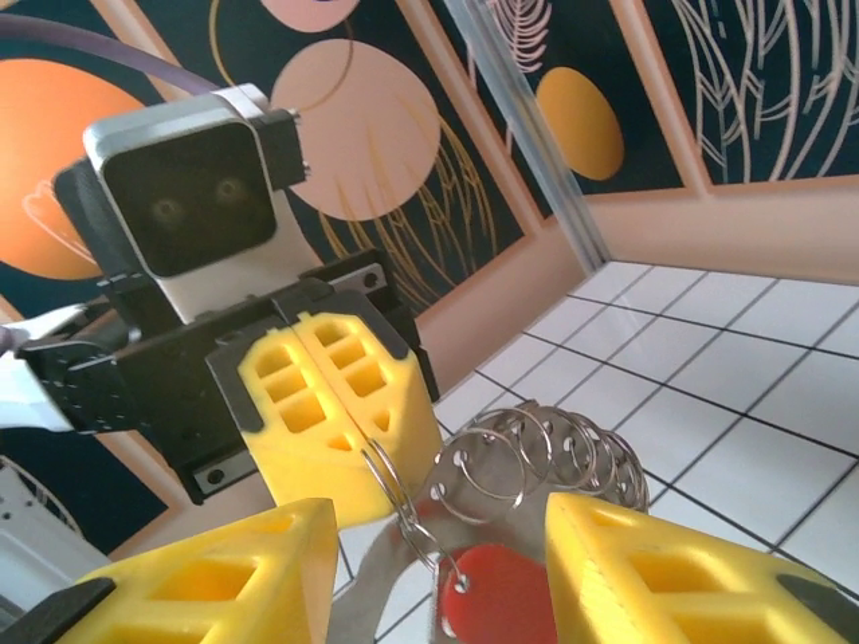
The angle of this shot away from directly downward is 70°.
